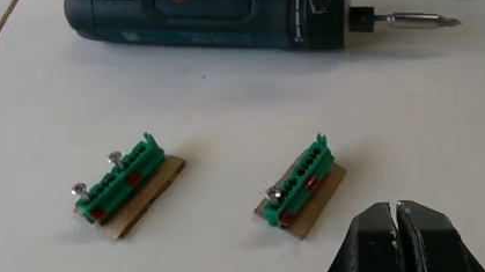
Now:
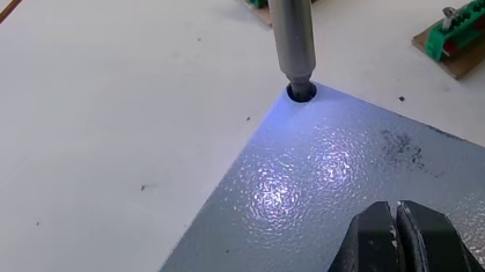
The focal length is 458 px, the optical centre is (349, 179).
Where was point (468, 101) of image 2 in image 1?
[317, 258]
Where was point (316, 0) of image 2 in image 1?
[156, 198]
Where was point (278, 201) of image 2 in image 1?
out of view
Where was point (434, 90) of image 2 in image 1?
[284, 257]
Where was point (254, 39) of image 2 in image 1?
[103, 258]
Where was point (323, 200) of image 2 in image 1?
out of view
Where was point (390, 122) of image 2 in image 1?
out of view
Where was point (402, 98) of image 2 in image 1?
out of view
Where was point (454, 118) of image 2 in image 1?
out of view
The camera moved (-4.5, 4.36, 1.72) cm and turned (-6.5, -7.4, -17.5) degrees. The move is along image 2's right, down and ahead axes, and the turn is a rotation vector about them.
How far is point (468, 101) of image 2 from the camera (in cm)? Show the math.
Match in image 1: (317, 258)
Lens distortion: small
With the camera's turn undone = (317, 258) rotated by (6.5, 7.4, 17.5) degrees = (361, 202)
Disparity in x = 361 − 468 = -107 px
Pixels from centre = 361 − 349 = 12 px
Depth = (focal length × move right − pixels from centre × move ahead) / disparity = (458 × (-4.5) − 12 × 1.72) / (-107) = (-2061 − 20.64) / (-107) = -2081.64 / (-107) = 19.5 cm
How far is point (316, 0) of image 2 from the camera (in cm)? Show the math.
Match in image 1: (156, 198)
Lens distortion: small
With the camera's turn undone = (156, 198) rotated by (6.5, 7.4, 17.5) degrees = (231, 99)
Disparity in y = 99 − 0 = 99 px
Pixels from centre = 99 − 179 = -80 px
Depth = (focal length × move down − pixels from centre × move ahead) / disparity = (458 × 4.36 − (-80) × 1.72) / 99 = (1996.88 − (-137.6)) / 99 = 2134.48 / 99 = 21.6 cm
